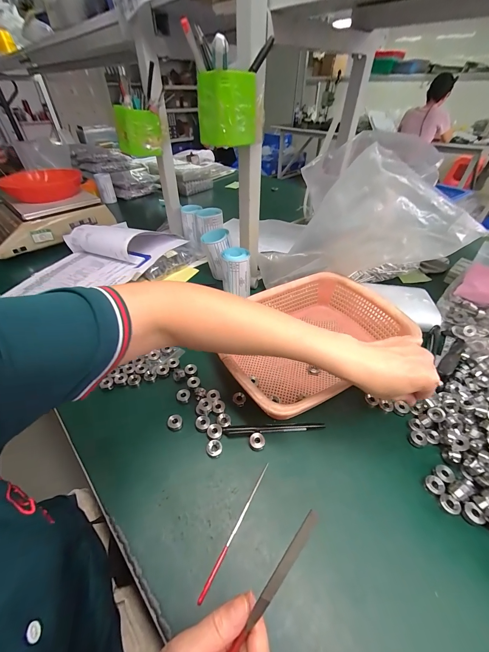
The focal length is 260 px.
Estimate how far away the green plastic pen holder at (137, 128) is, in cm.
58.2
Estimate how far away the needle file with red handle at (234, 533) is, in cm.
27.6
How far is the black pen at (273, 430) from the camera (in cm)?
35.1
